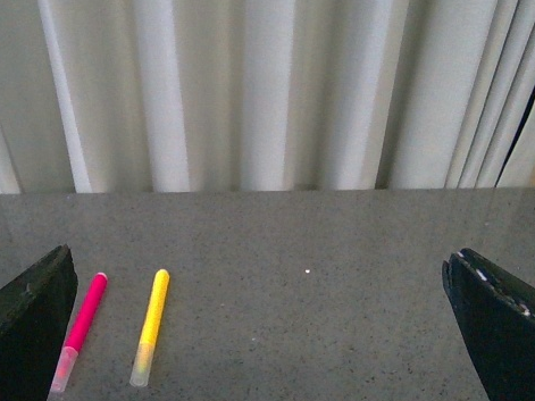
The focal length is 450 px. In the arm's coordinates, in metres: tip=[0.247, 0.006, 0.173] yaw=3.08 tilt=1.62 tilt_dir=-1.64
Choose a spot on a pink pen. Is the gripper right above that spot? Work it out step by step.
Pink pen: at (78, 331)
Going straight down, the gripper lands: below the picture
Error right in the picture ≈ -0.146 m
Error up in the picture ≈ 0.228 m
Picture right, in the arm's axes = (cos(yaw), sin(yaw)) = (cos(3.08), sin(3.08)) = (-0.998, 0.062)
Picture up, in the arm's axes = (-sin(yaw), cos(yaw)) = (-0.062, -0.998)
Move = error right × picture right + error up × picture up = -0.146 × (-0.998, 0.062) + 0.228 × (-0.062, -0.998) = (0.132, -0.237) m
New position = tip + move = (0.247, 0.006) + (0.132, -0.237) = (0.379, -0.231) m
Distance to move = √(0.132² + (-0.237)²) = 0.271 m
Lined up (within 0.02 m)? 0.271 ≥ 0.02, so no
